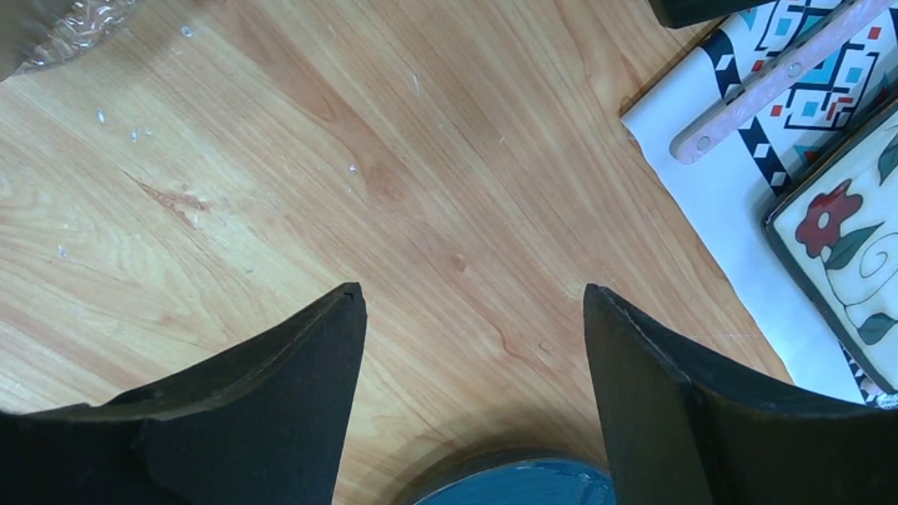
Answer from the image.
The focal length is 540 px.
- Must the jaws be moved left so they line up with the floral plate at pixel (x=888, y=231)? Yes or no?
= No
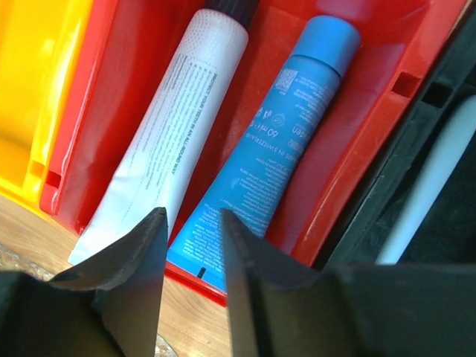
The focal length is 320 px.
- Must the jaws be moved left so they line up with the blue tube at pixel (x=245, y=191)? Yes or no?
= No
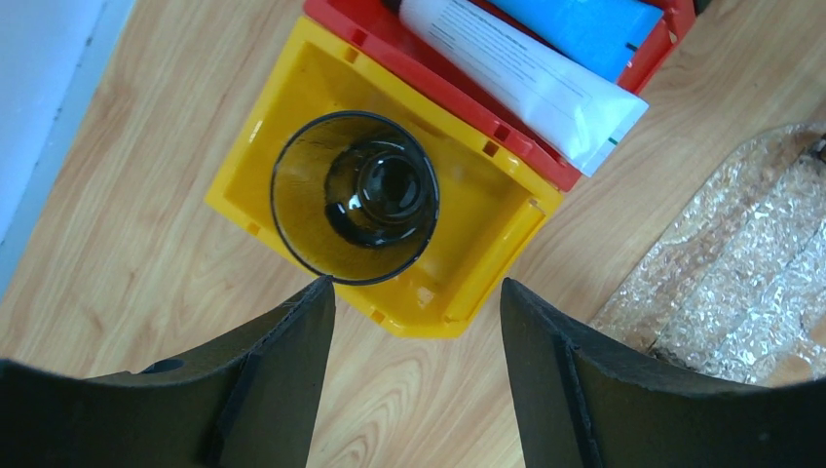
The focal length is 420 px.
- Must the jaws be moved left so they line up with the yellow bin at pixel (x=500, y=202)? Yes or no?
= No
